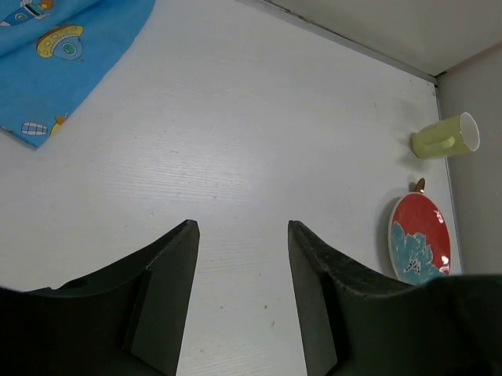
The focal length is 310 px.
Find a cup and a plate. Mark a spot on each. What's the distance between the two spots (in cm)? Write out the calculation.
Cup: at (453, 136), depth ≈ 60.9 cm
Plate: at (419, 238), depth ≈ 64.1 cm
Difference in the image plane ≈ 21.6 cm
Depth difference = 64.1 − 60.9 = 3.2 cm
Straight-line distance = √(difference in the image plane² + depth difference²) = √(21.6² + 3.2²) = 21.8 cm
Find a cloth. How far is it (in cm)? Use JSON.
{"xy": [60, 45], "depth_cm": 34.8}
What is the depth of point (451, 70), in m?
0.84
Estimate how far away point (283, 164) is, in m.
0.50
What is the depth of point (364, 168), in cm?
60.0
